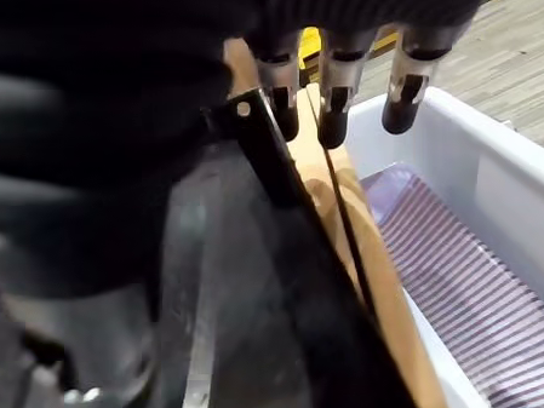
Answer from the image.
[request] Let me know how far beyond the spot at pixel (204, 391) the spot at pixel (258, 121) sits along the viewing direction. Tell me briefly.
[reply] The spot at pixel (258, 121) sits 2.9 centimeters further back.
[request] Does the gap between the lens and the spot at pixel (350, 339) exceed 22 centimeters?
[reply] No
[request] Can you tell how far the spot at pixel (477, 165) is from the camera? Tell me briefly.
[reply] Maybe 28.7 centimeters.
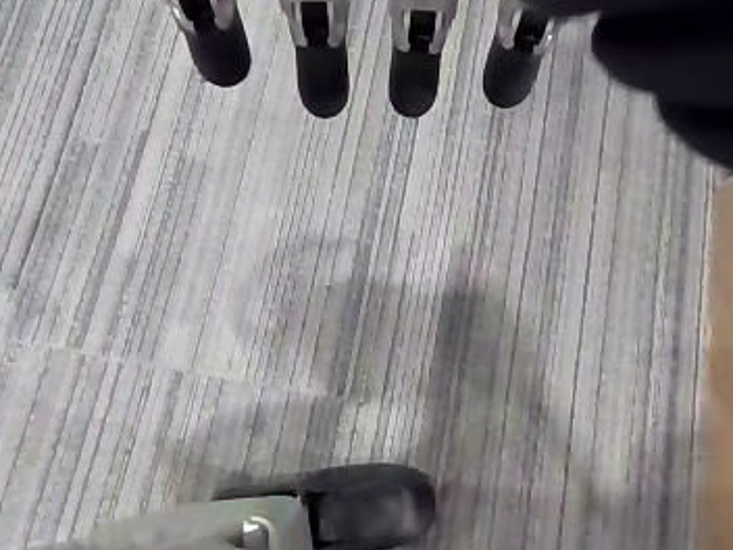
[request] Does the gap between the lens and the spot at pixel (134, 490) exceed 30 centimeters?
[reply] Yes
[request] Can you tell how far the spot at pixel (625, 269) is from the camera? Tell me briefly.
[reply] Maybe 60.2 centimeters.
